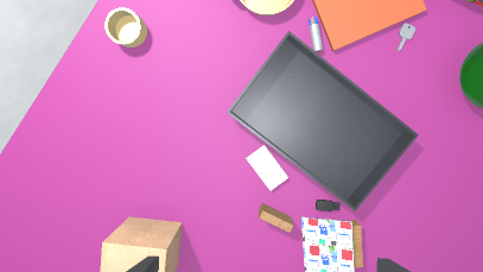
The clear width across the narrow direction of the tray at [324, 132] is 5.6 inches.
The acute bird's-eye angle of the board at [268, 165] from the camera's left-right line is 53°.
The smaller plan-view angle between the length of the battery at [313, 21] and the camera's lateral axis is 79°.
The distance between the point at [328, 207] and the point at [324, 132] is 4.9 inches.
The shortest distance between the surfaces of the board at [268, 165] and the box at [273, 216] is 1.0 inches.
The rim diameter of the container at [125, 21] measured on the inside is 1.8 inches.
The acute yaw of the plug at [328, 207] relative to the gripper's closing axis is 4°.
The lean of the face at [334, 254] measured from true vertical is 65°.
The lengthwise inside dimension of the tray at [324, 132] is 9.5 inches.
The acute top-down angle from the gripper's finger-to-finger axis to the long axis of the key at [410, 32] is 68°.
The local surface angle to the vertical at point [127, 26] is 90°.
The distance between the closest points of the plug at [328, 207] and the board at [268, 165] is 2.4 inches.
